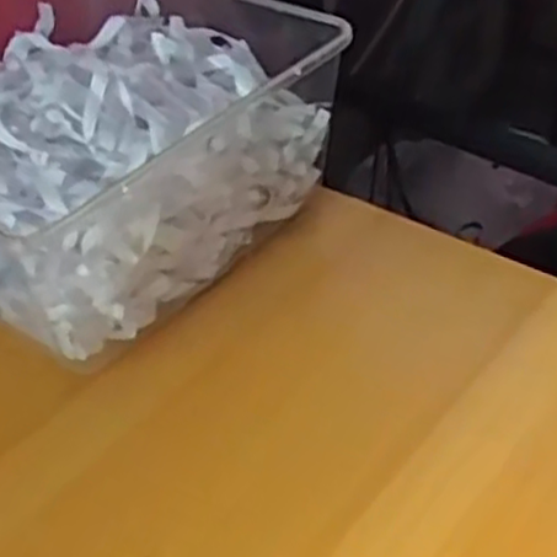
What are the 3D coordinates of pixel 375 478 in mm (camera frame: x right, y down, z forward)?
(58, 120, 505)

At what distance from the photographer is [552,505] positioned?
479 mm

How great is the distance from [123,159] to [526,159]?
46.3cm

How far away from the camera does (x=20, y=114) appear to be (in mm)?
586

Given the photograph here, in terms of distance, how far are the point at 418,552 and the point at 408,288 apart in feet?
0.702

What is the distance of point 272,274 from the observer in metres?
0.624

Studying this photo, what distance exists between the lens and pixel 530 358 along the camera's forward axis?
0.561m

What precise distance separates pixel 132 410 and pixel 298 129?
9.55 inches

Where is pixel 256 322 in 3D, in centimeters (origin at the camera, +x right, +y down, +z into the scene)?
(-1.5, 3.2, 59.4)

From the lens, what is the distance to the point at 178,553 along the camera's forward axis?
1.511ft

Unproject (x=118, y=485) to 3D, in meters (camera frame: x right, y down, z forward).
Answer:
(-0.093, 0.121, 0.491)

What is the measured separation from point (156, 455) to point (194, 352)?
0.090 metres

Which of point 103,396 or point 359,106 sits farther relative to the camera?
point 359,106

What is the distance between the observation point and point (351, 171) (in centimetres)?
131.4

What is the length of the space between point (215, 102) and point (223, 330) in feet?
0.519

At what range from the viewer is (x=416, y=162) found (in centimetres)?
129.3

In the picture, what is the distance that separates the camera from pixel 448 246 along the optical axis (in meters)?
0.636

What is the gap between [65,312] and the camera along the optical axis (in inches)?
21.17

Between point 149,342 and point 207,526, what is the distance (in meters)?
0.150
